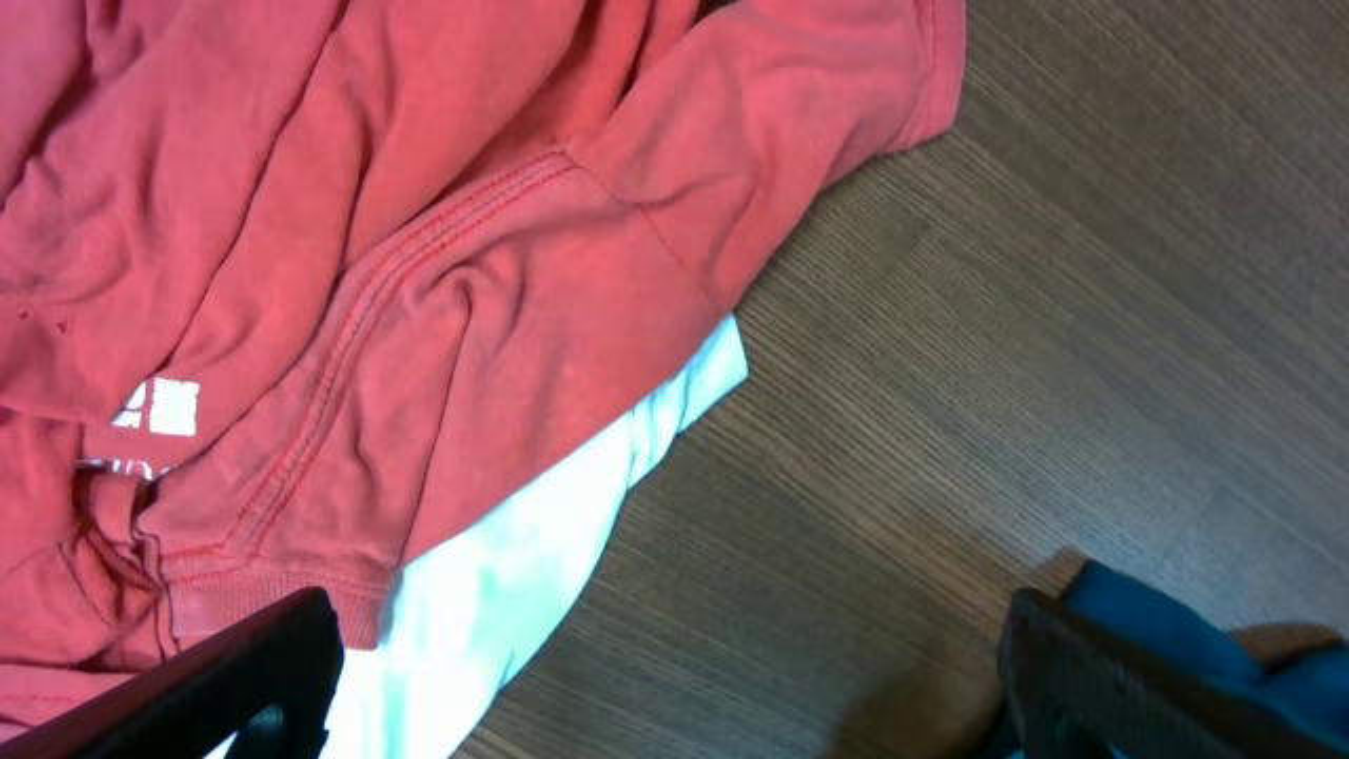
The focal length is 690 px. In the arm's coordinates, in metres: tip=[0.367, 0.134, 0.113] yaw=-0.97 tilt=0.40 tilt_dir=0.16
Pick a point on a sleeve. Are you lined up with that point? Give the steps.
Sleeve: pixel (804, 85)
Spot straight below the gripper: (603, 453)
Offset right in the image ≈ 0.054 m
Offset up in the image ≈ 0.107 m
Image right, in the arm's axes = (cos(yaw), sin(yaw)) = (cos(-0.97), sin(-0.97)) = (0.565, -0.825)
Image up, in the arm's axes = (-sin(yaw), cos(yaw)) = (0.825, 0.565)
Move = offset right × image right + offset up × image up = 0.054 × (0.565, -0.825) + 0.107 × (0.825, 0.565) = (0.119, 0.016) m
Goal = tip + move = (0.367, 0.134) + (0.119, 0.016) = (0.486, 0.150) m
Length of the move = √(0.119² + 0.016²) = 0.120 m
Lined up (within 0.02 m)? 0.120 ≥ 0.02, so no
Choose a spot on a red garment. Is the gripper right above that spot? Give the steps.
Red garment: pixel (401, 220)
Spot straight below the gripper: (603, 453)
Offset right in the image ≈ -0.054 m
Offset up in the image ≈ 0.066 m
Image right, in the arm's axes = (cos(yaw), sin(yaw)) = (cos(-0.97), sin(-0.97)) = (0.565, -0.825)
Image up, in the arm's axes = (-sin(yaw), cos(yaw)) = (0.825, 0.565)
Move = offset right × image right + offset up × image up = -0.054 × (0.565, -0.825) + 0.066 × (0.825, 0.565) = (0.024, 0.082) m
Goal = tip + move = (0.367, 0.134) + (0.024, 0.082) = (0.391, 0.216) m
Length of the move = √(0.024² + 0.082²) = 0.085 m
Lined up (within 0.02 m)? 0.085 ≥ 0.02, so no
